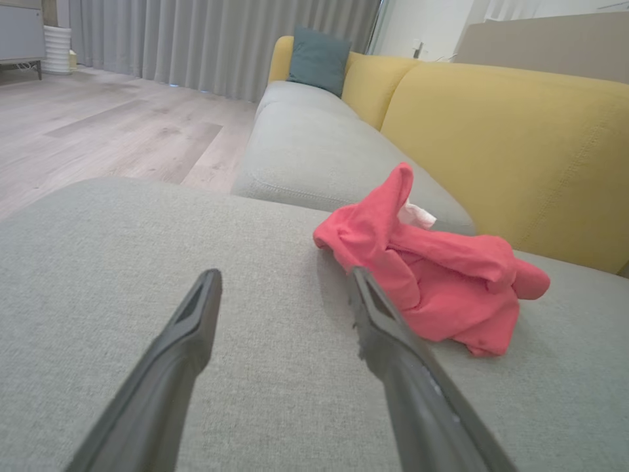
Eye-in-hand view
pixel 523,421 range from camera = 24.5 cm
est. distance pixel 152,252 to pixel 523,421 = 34.6 cm
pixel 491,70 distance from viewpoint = 99.4 cm
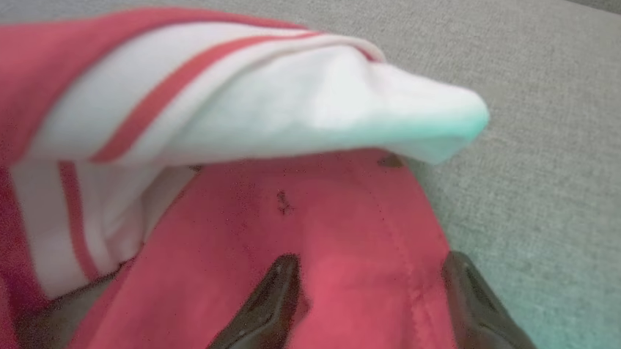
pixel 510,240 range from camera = 9.5 cm
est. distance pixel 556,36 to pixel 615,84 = 3.7 cm
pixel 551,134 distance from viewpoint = 11.7 cm
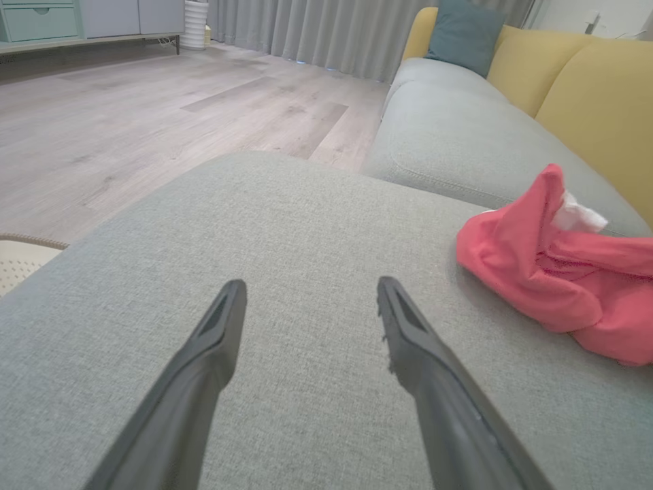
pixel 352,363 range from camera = 21.1 cm
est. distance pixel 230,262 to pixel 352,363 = 12.5 cm
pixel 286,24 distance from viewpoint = 335.8 cm
